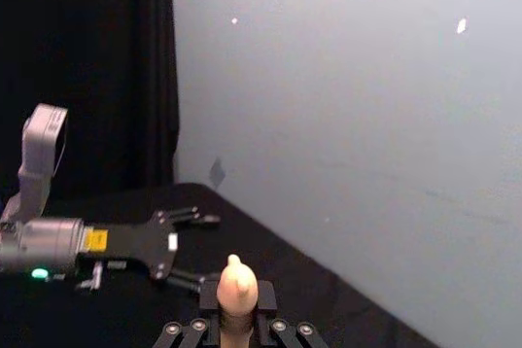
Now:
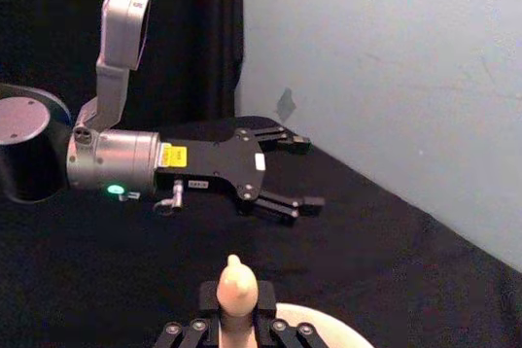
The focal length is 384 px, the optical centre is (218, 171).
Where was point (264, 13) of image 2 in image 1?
[196, 90]
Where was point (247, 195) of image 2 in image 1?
[159, 274]
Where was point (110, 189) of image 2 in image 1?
[34, 273]
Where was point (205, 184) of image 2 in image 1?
[123, 264]
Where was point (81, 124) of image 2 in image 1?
[6, 217]
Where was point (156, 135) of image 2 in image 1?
[78, 222]
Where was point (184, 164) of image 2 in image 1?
[104, 248]
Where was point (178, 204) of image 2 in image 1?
[96, 286]
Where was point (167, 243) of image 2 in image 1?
[95, 316]
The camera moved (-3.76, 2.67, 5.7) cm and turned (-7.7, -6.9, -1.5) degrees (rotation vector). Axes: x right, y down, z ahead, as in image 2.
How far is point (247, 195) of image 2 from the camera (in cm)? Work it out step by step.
In image 1: (159, 274)
Lens distortion: small
Corrected for the turn = (159, 274) rotated by (7.7, 6.9, 1.5) degrees = (205, 218)
Disparity in x = 205 - 247 = -42 px
Pixels from centre = 205 - 218 = -13 px
Depth = (focal length * move right - pixels from centre * move ahead) / disparity = (384 * (-3.76) - (-13) * 5.7) / (-42) = (-1443.84 - (-74.1)) / (-42) = -1369.74 / (-42) = 32.6 cm
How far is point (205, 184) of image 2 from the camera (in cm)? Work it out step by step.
In image 1: (123, 264)
Lens distortion: small
Corrected for the turn = (123, 264) rotated by (7.7, 6.9, 1.5) degrees = (171, 208)
Disparity in x = 171 - 205 = -34 px
Pixels from centre = 171 - 218 = -47 px
Depth = (focal length * move right - pixels from centre * move ahead) / disparity = (384 * (-3.76) - (-47) * 5.7) / (-34) = (-1443.84 - (-267.9)) / (-34) = -1175.94 / (-34) = 34.6 cm
